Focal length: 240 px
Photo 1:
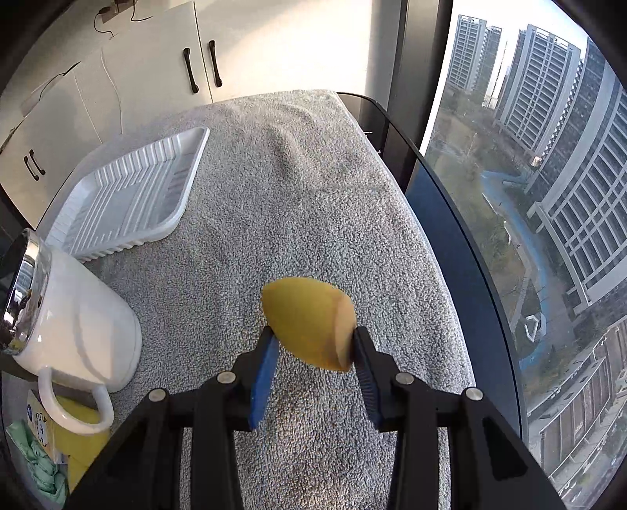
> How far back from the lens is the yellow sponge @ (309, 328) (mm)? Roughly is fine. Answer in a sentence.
The camera is 98 mm from the yellow sponge @ (309, 328).
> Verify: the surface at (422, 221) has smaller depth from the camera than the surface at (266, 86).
yes
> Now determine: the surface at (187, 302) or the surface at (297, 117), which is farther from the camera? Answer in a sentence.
The surface at (297, 117) is more distant.
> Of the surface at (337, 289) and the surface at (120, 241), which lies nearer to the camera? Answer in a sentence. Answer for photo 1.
That would be the surface at (337, 289).
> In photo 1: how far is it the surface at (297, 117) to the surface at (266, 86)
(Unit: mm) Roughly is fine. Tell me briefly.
Roughly 256 mm in a straight line.
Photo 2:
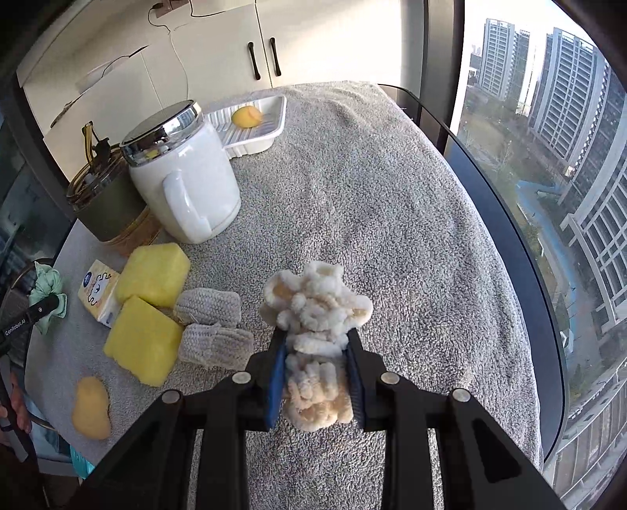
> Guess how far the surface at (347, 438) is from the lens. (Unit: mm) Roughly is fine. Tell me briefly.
About 119 mm.
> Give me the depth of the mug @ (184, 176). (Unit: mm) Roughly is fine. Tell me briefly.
Somewhere near 152 mm.
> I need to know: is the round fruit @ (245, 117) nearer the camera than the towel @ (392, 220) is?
no
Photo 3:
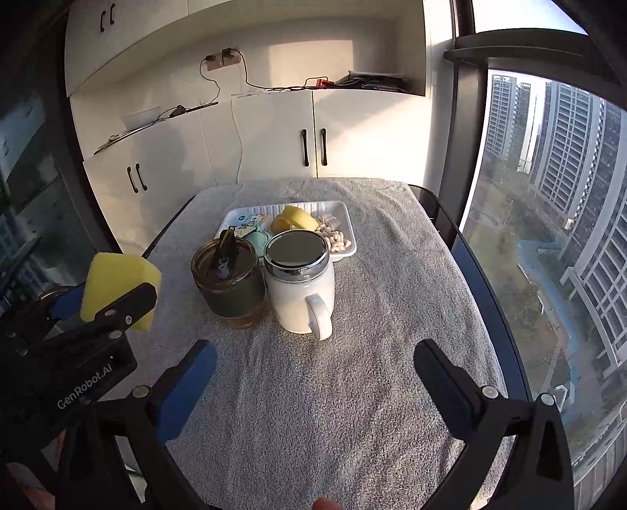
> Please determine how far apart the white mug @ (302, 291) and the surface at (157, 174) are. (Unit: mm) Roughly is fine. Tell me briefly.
About 896 mm.
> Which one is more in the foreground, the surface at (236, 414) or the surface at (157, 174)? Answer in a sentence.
It's the surface at (236, 414).
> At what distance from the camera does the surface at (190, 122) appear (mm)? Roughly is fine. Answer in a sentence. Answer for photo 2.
I'd estimate 136 mm.
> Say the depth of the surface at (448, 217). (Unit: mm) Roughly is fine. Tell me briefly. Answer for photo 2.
198 mm or so.
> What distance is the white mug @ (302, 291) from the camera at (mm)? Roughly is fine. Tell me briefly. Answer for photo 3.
Maybe 264 mm.
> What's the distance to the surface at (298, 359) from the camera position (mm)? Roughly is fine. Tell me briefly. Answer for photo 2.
Somewhere near 95 mm.
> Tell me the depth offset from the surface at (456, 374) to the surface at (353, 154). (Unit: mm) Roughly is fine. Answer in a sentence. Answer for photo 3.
It's 638 mm farther away.
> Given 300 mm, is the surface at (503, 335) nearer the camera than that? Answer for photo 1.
yes
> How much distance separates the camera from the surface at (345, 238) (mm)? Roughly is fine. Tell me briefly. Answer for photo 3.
439 mm from the camera.
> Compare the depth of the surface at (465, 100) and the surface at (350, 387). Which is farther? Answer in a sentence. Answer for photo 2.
The surface at (465, 100) is further away.
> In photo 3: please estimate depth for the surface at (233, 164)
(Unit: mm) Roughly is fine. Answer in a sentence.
The camera is 754 mm from the surface at (233, 164).
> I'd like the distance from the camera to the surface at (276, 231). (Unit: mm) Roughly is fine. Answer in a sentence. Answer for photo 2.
I'd say 208 mm.
